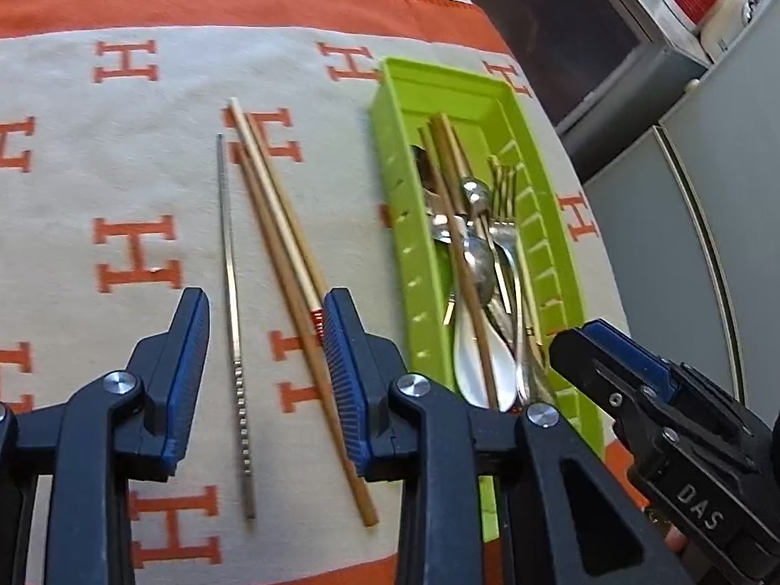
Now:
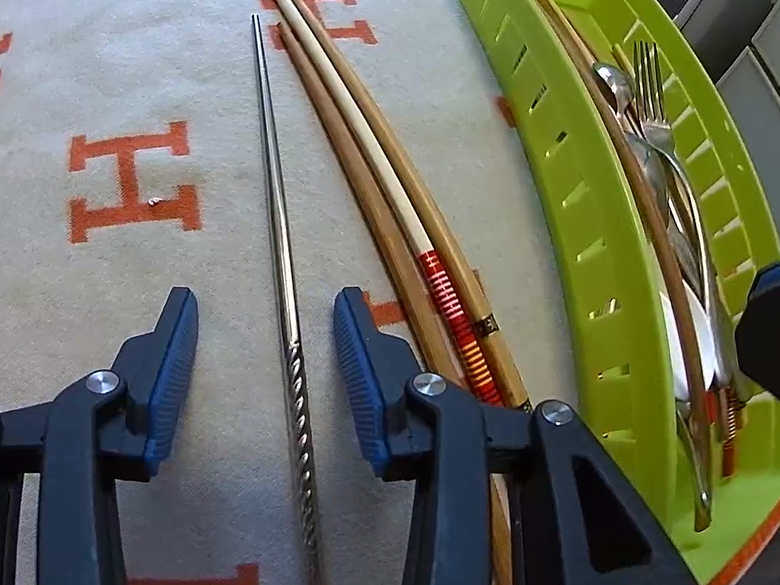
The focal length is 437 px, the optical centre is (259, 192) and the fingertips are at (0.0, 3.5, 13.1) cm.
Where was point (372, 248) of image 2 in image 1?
[284, 305]
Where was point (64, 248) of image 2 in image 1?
[95, 296]
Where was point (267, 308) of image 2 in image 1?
[222, 337]
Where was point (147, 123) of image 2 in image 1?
[147, 214]
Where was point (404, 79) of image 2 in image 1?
[317, 191]
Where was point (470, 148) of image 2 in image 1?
[354, 243]
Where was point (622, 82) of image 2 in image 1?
[482, 193]
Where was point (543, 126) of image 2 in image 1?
[404, 233]
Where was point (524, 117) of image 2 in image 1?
[395, 223]
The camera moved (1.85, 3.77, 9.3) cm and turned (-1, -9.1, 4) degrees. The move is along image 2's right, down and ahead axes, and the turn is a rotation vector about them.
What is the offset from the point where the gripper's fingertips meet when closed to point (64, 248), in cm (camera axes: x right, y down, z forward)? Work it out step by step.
Match in image 1: (95, 296)
Lens distortion: large, but it has little effect on this depth
With the camera's turn undone = (95, 296) rotated by (1, 9.1, -4) degrees = (178, 292)
Disparity in x = 178 - 64 = 114 px
Pixels from centre = 178 - 259 = -81 px
Depth = (focal length × move right - pixels from centre × move ahead) / disparity = (437 × 1.85 - (-81) × 9.3) / 114 = (808.45 - (-753.3)) / 114 = 1561.75 / 114 = 13.7 cm
Right of the camera ≈ -6.6 cm
Down from the camera ≈ 1.9 cm
From the fingertips = (right, down, depth) - fingertips = (-6.6, 1.9, 13.7) - (0.0, 3.5, 13.1) = (-6.6, -1.6, 0.6) cm
Would the fingertips close on that exact spot? no
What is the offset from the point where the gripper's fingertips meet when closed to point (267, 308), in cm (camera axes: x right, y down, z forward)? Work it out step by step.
Match in image 1: (222, 337)
Lens distortion: small
With the camera's turn undone = (222, 337) rotated by (1, 9.1, -4) degrees = (301, 329)
Disparity in x = 301 - 267 = 34 px
Pixels from centre = 301 - 259 = 42 px
Depth = (focal length × move right - pixels from centre × move ahead) / disparity = (437 × 1.85 - 42 × 9.3) / 34 = (808.45 - 390.6) / 34 = 417.85 / 34 = 12.3 cm
Right of the camera = (x - centre x) × depth / focal length = (267 - 259) × 12.3 / 437 = 0.2 cm
Down from the camera = (y - centre y) × depth / focal length = (308 - 192) × 12.3 / 437 = 3.3 cm
From the fingertips = (right, down, depth) - fingertips = (0.2, 3.3, 12.3) - (0.0, 3.5, 13.1) = (0.2, -0.2, -0.8) cm
Would the fingertips close on that exact spot? yes
